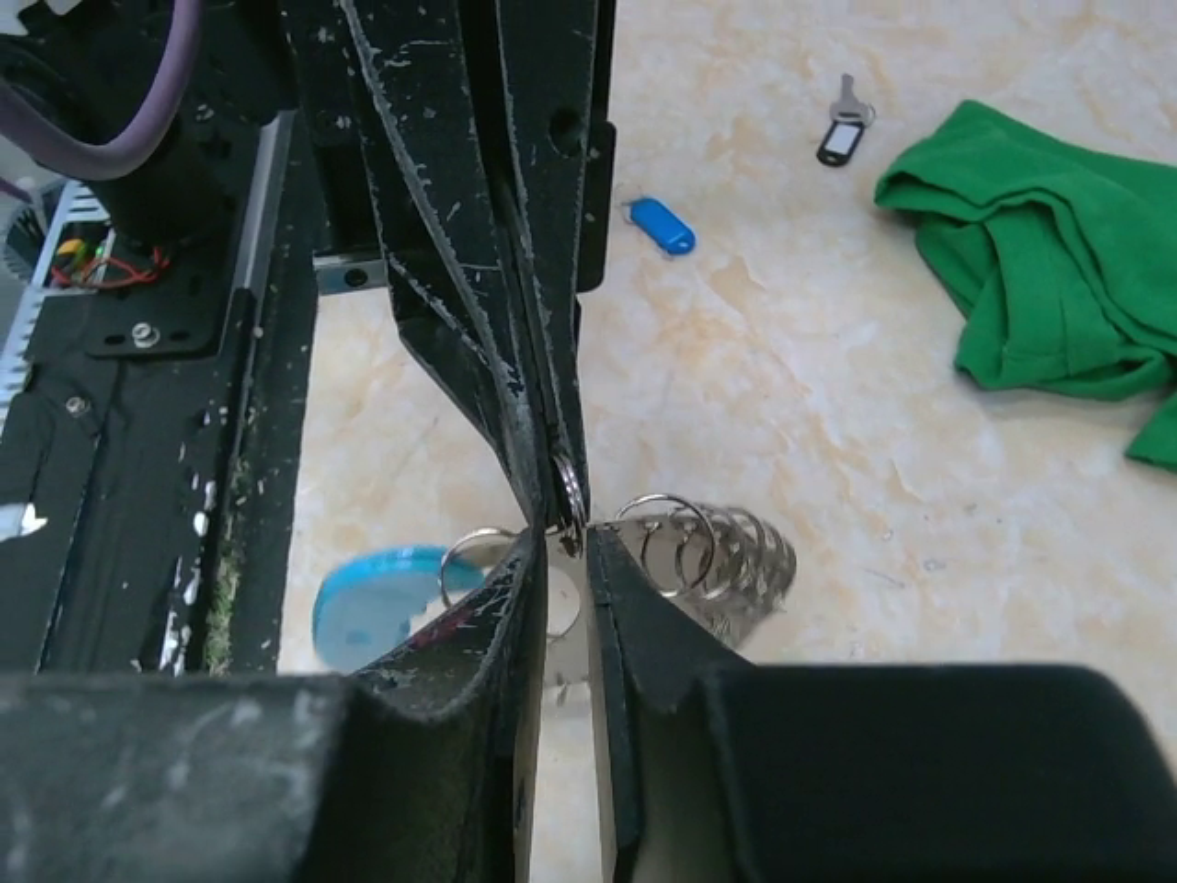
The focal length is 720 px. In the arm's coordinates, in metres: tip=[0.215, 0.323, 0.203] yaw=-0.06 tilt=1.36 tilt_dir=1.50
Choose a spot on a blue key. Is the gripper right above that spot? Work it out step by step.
Blue key: pixel (651, 216)
Where the gripper would land: (565, 695)
Offset right in the image ≈ 0.049 m
Offset up in the image ≈ 0.277 m
Image right, in the arm's axes = (cos(yaw), sin(yaw)) = (cos(-0.06), sin(-0.06)) = (0.998, -0.060)
Image up, in the arm's axes = (-sin(yaw), cos(yaw)) = (0.060, 0.998)
Move = offset right × image right + offset up × image up = 0.049 × (0.998, -0.060) + 0.277 × (0.060, 0.998) = (0.066, 0.274) m
New position = tip + move = (0.215, 0.323) + (0.066, 0.274) = (0.281, 0.597) m
Length of the move = √(0.066² + 0.274²) = 0.282 m
Lined up (within 0.02 m)? 0.282 ≥ 0.02, so no
